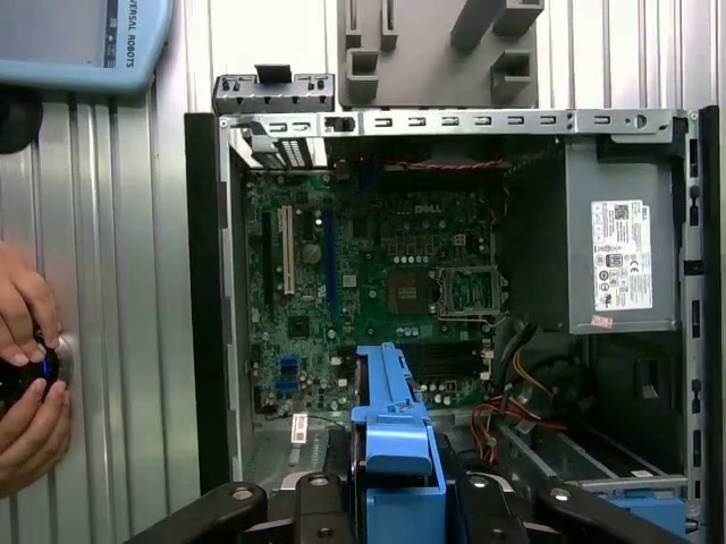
[request] The spot at (440, 372) vs the spot at (625, 147), which is nearer the lens? Tell me briefly.
[reply] Pretty sure it's the spot at (625, 147).
[request] How far is the spot at (204, 521) away from the spot at (685, 84)? Give it in cm. Tell me briefly.
[reply] That's roughly 60.5 centimetres.
[request] What's the camera depth reading for the spot at (684, 113)? Give it in cm. Tell me briefly.
[reply] Close to 30.5 centimetres.
[request] How much more distant than the spot at (205, 422) is the spot at (600, 336)? Give it in cm. Tell me briefly.
[reply] 16.0 centimetres farther.
[request] Estimate the camera's range to the spot at (204, 521). Give it in cm. Tell me briefly.
[reply] Close to 9.2 centimetres.
[request] I want to know how far the spot at (685, 84) is from the camera. Give it in cm. Tell me briefly.
[reply] About 48.1 centimetres.
[request] what's the real distance the spot at (205, 422) to the spot at (684, 113)
Give it in cm. Tell me briefly.
[reply] About 38.4 centimetres.
